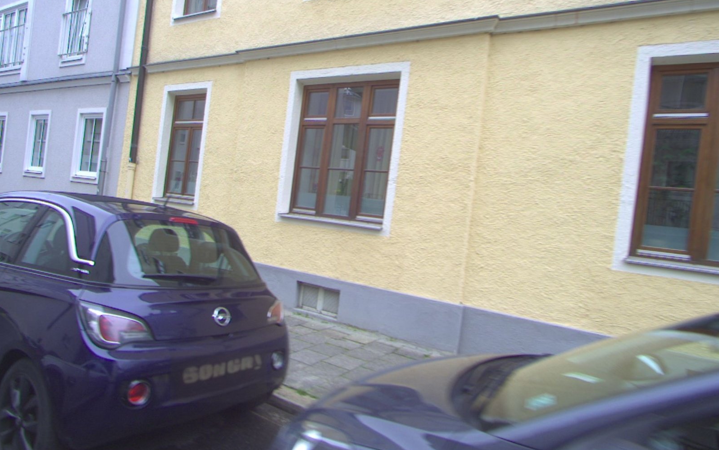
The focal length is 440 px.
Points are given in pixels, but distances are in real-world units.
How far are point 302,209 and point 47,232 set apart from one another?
13.4 ft

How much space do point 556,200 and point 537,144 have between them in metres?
0.63

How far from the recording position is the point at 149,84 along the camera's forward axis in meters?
8.90

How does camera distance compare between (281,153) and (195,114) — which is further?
(195,114)

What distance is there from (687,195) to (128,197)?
9.06 meters

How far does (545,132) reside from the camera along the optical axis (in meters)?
4.91

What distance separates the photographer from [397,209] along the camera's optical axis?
576cm

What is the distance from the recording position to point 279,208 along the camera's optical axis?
22.4ft

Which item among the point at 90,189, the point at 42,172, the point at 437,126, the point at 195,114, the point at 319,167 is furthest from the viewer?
the point at 42,172

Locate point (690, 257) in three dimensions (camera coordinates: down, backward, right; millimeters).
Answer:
(305, -4319, 3252)

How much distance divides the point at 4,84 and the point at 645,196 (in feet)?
50.2

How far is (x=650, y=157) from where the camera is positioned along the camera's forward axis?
14.8ft

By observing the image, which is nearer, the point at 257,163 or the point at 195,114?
the point at 257,163

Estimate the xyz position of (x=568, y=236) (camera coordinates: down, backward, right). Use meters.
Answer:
(0.12, -4.74, 2.24)

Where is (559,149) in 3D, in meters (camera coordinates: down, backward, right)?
(-0.80, -4.83, 2.19)

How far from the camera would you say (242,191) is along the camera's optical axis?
7274 mm

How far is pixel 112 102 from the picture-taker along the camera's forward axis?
9.31 meters

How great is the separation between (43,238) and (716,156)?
222 inches

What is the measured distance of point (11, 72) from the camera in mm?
12107

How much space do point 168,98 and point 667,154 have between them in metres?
8.11

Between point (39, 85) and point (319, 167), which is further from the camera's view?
point (39, 85)

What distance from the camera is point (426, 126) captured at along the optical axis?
5.58 metres

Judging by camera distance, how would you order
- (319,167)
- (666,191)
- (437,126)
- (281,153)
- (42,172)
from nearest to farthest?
(666,191), (437,126), (281,153), (319,167), (42,172)
